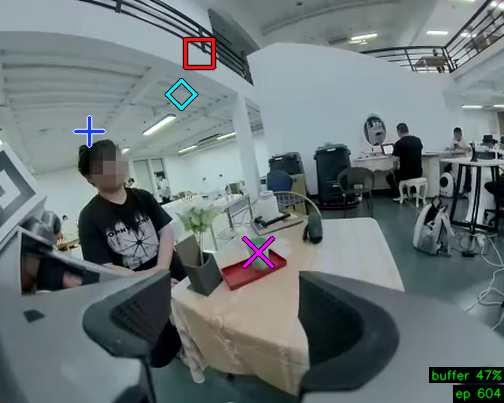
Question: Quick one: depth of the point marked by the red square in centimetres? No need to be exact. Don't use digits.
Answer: one hundred sixty-four centimetres

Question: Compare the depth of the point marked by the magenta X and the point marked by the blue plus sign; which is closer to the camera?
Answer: the point marked by the magenta X

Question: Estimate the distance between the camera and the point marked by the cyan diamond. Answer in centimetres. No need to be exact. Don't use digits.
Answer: two hundred twenty-nine centimetres

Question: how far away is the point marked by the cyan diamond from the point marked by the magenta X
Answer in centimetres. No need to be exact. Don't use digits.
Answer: two hundred ninety-eight centimetres

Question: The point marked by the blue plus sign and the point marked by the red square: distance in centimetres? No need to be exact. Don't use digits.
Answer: two hundred sixty-eight centimetres

